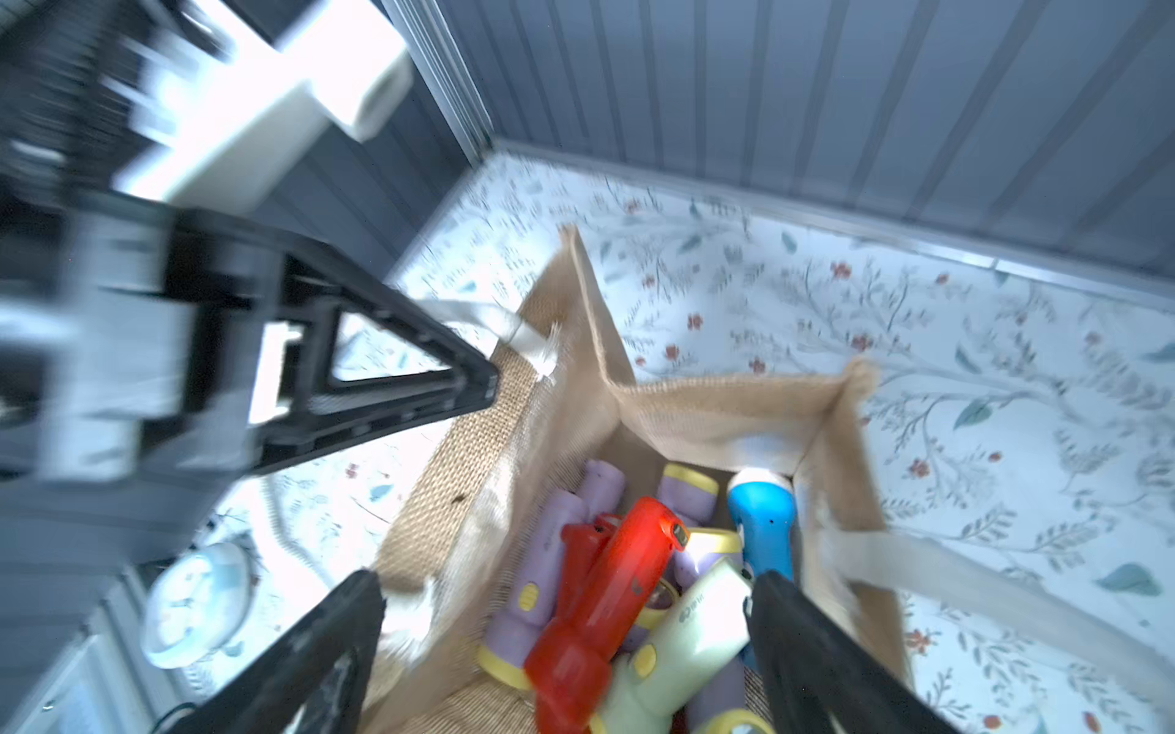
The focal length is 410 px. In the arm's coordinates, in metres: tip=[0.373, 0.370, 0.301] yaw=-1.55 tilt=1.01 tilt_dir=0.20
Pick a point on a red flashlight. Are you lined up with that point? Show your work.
Red flashlight: pixel (610, 590)
Spot straight below the gripper: (655, 608)
Gap right in the picture ≈ -0.020 m
Gap up in the picture ≈ 0.007 m
Picture right, in the arm's axes = (cos(yaw), sin(yaw)) = (cos(-1.55), sin(-1.55)) = (0.021, -1.000)
Picture up, in the arm's axes = (-sin(yaw), cos(yaw)) = (1.000, 0.021)
Move = gap right × picture right + gap up × picture up = -0.020 × (0.021, -1.000) + 0.007 × (1.000, 0.021) = (0.007, 0.020) m
Target = tip + move = (0.373, 0.370) + (0.007, 0.020) = (0.380, 0.390) m
Length of the move = √(0.007² + 0.020²) = 0.021 m
Lined up (within 0.02 m)? 0.021 ≥ 0.02, so no
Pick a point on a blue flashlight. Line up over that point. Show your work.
Blue flashlight: pixel (763, 522)
Spot straight below the gripper: (655, 608)
Gap right in the picture ≈ 0.074 m
Gap up in the picture ≈ 0.047 m
Picture right, in the arm's axes = (cos(yaw), sin(yaw)) = (cos(-1.55), sin(-1.55)) = (0.021, -1.000)
Picture up, in the arm's axes = (-sin(yaw), cos(yaw)) = (1.000, 0.021)
Move = gap right × picture right + gap up × picture up = 0.074 × (0.021, -1.000) + 0.047 × (1.000, 0.021) = (0.049, -0.073) m
Target = tip + move = (0.373, 0.370) + (0.049, -0.073) = (0.422, 0.297) m
Length of the move = √(0.049² + (-0.073)²) = 0.088 m
Lined up already (within 0.02 m)? 0.088 ≥ 0.02, so no
